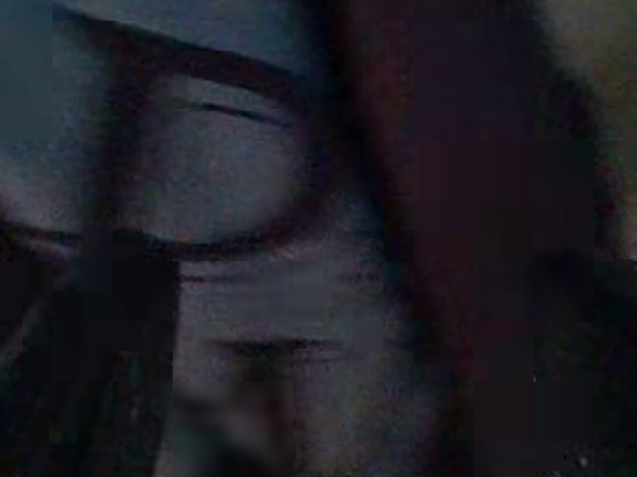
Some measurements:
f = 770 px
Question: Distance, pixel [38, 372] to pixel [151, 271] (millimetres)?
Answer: About 22 mm.

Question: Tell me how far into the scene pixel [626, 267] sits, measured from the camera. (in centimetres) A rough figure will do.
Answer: Close to 8 cm.

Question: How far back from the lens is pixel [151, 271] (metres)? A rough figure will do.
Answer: Looks like 0.08 m.

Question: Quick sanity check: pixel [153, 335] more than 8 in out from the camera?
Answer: Nope.

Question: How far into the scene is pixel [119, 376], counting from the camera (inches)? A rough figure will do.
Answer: Approximately 3 in.

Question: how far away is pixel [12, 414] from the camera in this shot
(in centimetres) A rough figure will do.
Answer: It's roughly 6 cm from the lens.

